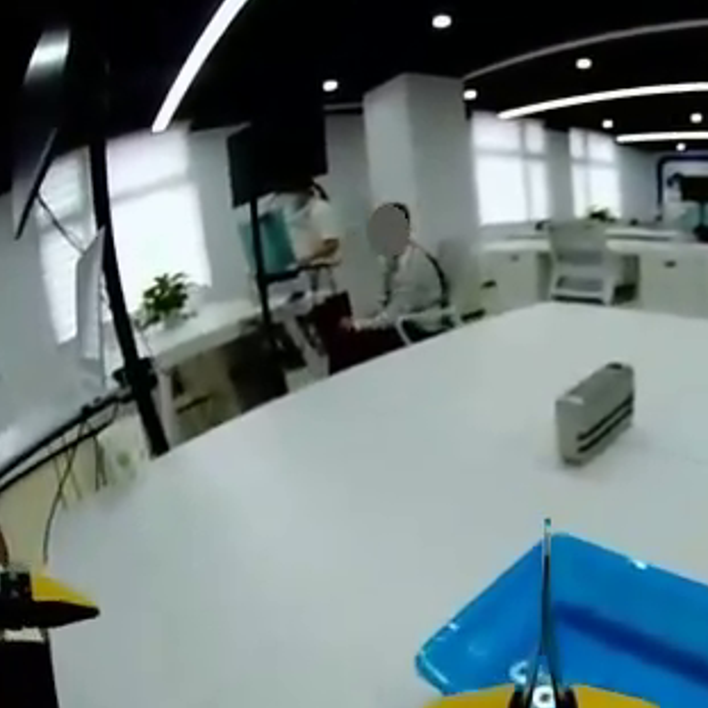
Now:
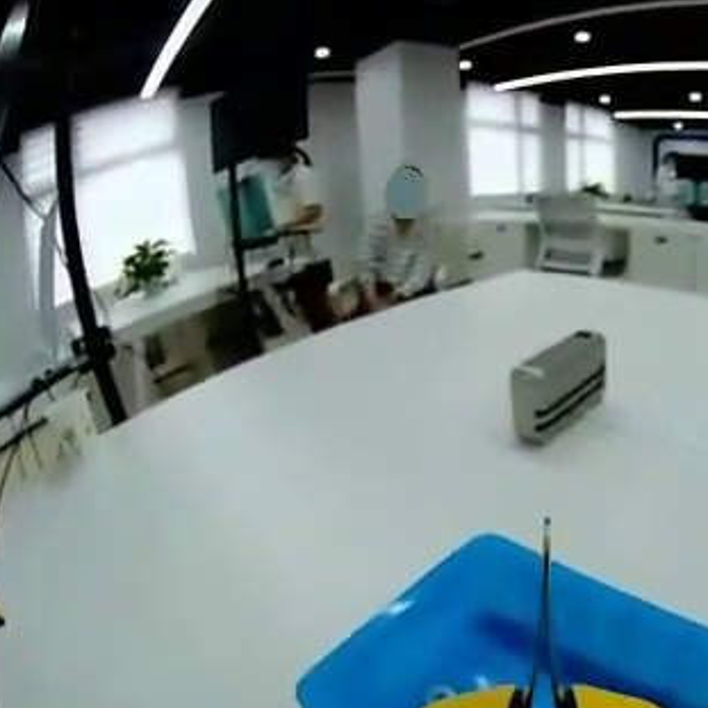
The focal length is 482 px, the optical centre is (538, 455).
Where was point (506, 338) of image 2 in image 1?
[539, 370]
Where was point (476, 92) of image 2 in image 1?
[482, 121]
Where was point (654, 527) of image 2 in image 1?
[684, 530]
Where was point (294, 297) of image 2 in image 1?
[315, 329]
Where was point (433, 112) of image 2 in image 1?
[440, 143]
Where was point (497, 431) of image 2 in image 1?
[540, 454]
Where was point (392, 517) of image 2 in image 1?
[457, 530]
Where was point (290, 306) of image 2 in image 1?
[311, 338]
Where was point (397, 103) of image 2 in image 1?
[405, 135]
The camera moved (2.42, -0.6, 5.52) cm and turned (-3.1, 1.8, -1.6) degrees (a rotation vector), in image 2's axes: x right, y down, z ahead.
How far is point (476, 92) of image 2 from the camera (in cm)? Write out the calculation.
In image 1: (482, 121)
Lens distortion: too large to triangulate
Depth ~ 436.5 cm
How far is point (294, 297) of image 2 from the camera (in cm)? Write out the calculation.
In image 1: (315, 329)
Lens distortion: too large to triangulate
Depth ~ 203.9 cm
